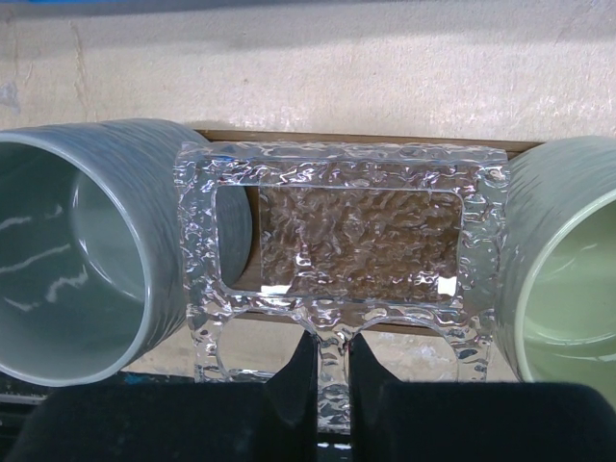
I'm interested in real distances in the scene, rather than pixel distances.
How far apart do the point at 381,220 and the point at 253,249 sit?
0.044 m

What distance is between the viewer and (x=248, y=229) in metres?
0.136

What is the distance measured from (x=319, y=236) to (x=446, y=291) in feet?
0.135

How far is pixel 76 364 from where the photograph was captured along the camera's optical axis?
0.165m

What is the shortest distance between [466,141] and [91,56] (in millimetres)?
215

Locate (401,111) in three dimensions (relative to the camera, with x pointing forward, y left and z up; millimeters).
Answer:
(218, -50, 63)

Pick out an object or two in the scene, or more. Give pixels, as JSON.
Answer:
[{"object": "clear textured holder", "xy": [341, 164]}]

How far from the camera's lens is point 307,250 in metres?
0.129

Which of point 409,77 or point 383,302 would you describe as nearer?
point 383,302

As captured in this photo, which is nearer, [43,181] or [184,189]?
[184,189]

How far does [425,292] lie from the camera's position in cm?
12.1

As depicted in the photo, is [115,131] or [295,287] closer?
[295,287]

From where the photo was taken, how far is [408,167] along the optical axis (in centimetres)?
11.5

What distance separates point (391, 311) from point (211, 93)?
171 mm

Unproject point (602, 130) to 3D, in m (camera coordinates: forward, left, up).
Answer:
(0.199, -0.149, 0.051)

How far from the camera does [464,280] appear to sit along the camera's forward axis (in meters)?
0.117

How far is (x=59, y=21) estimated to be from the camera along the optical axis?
0.247 metres

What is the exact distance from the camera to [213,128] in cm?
24.2
